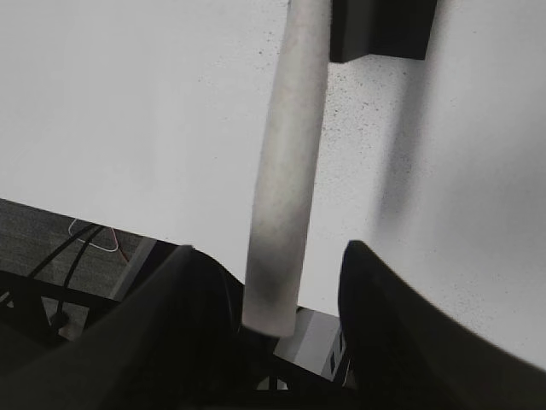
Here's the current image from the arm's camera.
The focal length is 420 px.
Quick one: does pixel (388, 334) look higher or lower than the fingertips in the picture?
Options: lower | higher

lower

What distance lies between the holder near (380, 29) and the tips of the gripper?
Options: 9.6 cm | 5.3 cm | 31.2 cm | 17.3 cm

17.3 cm

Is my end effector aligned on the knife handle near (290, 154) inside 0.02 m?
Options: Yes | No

No

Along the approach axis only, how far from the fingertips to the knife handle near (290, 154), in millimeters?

15 mm.

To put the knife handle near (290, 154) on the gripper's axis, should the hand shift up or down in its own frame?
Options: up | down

up

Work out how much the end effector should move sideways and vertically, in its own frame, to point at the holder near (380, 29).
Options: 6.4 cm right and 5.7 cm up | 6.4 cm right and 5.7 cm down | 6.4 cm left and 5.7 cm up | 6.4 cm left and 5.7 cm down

6.4 cm right and 5.7 cm up

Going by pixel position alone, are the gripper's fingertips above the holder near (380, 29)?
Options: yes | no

no

